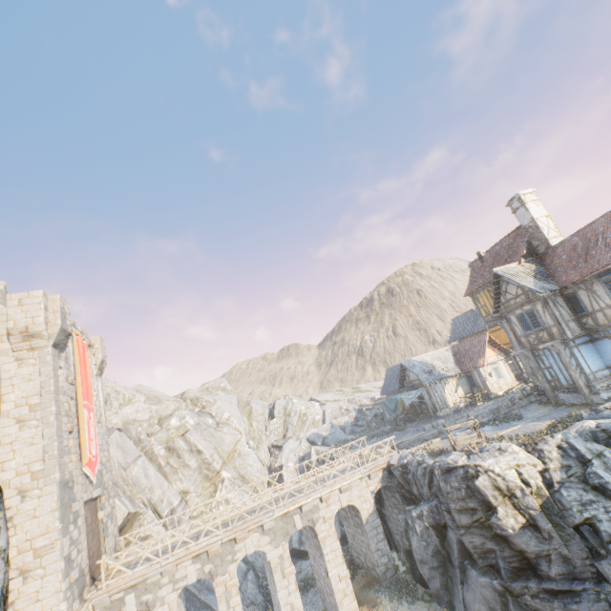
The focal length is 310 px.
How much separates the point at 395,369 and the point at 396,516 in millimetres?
20716

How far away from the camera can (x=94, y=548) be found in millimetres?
16812

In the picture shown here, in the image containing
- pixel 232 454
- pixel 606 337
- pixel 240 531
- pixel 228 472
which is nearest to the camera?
pixel 240 531

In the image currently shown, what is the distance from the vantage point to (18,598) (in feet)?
39.7

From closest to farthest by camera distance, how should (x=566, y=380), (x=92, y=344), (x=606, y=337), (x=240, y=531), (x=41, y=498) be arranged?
(x=41, y=498)
(x=240, y=531)
(x=606, y=337)
(x=566, y=380)
(x=92, y=344)

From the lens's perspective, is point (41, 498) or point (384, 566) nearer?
point (41, 498)

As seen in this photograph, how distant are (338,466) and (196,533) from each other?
10536 mm

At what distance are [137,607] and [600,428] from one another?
23.3m

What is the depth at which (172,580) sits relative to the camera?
15484 mm

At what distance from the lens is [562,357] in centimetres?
1922

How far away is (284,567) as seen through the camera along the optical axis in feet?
55.9

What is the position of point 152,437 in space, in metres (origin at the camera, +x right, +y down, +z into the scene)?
(-15.80, 13.63, 31.50)

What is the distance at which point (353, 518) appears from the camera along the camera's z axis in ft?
67.1

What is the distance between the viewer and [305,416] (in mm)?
41344

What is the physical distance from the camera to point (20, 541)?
41.7ft

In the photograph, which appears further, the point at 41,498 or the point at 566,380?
the point at 566,380

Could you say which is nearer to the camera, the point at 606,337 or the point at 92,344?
the point at 606,337

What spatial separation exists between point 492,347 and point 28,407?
1522 inches

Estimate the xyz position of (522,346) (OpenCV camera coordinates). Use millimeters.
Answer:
(15929, 2976, 22406)

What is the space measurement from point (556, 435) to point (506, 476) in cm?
317

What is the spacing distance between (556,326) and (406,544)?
1744 cm

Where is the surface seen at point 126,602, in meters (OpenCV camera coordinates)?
(-8.58, 14.26, 14.65)

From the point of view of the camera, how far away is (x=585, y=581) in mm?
11531
